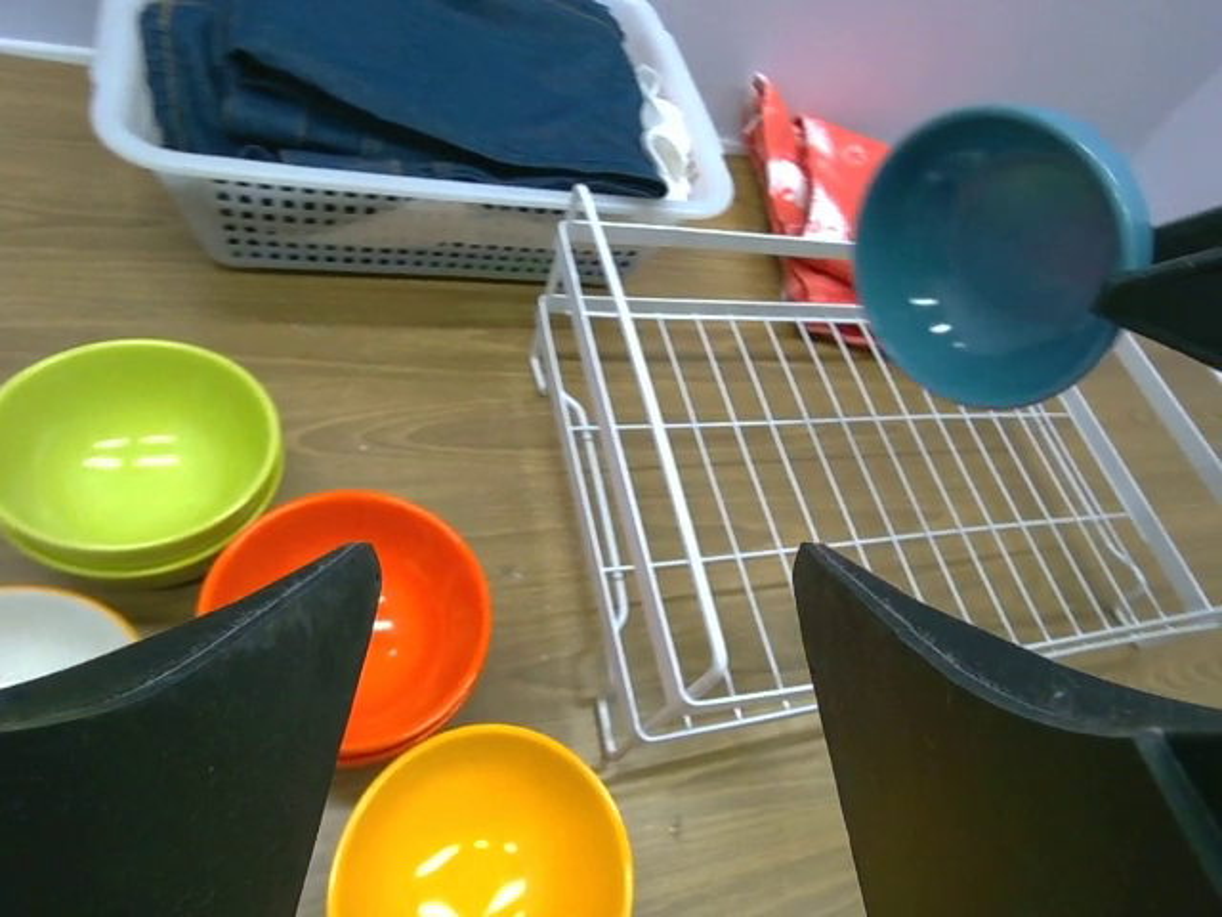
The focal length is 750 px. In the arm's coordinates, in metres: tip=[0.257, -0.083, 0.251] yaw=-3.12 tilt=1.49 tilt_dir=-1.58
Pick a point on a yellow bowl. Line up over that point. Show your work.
Yellow bowl: pixel (489, 822)
Going straight down, the gripper lands at: (462, 779)
Gap right in the image ≈ 0.015 m
Gap up in the image ≈ -0.013 m
Image right, in the arm's axes = (cos(yaw), sin(yaw)) = (cos(-3.12), sin(-3.12)) = (-1.000, -0.022)
Image up, in the arm's axes = (-sin(yaw), cos(yaw)) = (0.022, -1.000)
Move = gap right × image right + gap up × image up = 0.015 × (-1.000, -0.022) + (-0.013) × (0.022, -1.000) = (-0.015, 0.013) m
New position = tip + move = (0.257, -0.083) + (-0.015, 0.013) = (0.242, -0.070) m
Length of the move = √((-0.015)² + 0.013²) = 0.01985 m
Already lined up (within 0.02 m)? 0.01985 < 0.02, so yes
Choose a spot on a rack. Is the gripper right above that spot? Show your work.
Rack: pixel (927, 495)
Going straight down, the gripper lands at: (462, 779)
Gap right in the image ≈ 0.306 m
Gap up in the image ≈ 0.214 m
Image right, in the arm's axes = (cos(yaw), sin(yaw)) = (cos(-3.12), sin(-3.12)) = (-1.000, -0.022)
Image up, in the arm's axes = (-sin(yaw), cos(yaw)) = (0.022, -1.000)
Move = gap right × image right + gap up × image up = 0.306 × (-1.000, -0.022) + 0.214 × (0.022, -1.000) = (-0.301, -0.221) m
New position = tip + move = (0.257, -0.083) + (-0.301, -0.221) = (-0.044, -0.304) m
Length of the move = √((-0.301)² + (-0.221)²) = 0.373 m
Lined up (within 0.02 m)? 0.373 ≥ 0.02, so no
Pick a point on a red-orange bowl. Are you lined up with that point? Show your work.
Red-orange bowl: pixel (430, 640)
Going straight down, the gripper lands at: (462, 779)
Gap right in the image ≈ -0.021 m
Gap up in the image ≈ 0.055 m
Image right, in the arm's axes = (cos(yaw), sin(yaw)) = (cos(-3.12), sin(-3.12)) = (-1.000, -0.022)
Image up, in the arm's axes = (-sin(yaw), cos(yaw)) = (0.022, -1.000)
Move = gap right × image right + gap up × image up = -0.021 × (-1.000, -0.022) + 0.055 × (0.022, -1.000) = (0.022, -0.055) m
New position = tip + move = (0.257, -0.083) + (0.022, -0.055) = (0.279, -0.138) m
Length of the move = √(0.022² + (-0.055)²) = 0.059 m
Lined up (within 0.02 m)? 0.059 ≥ 0.02, so no
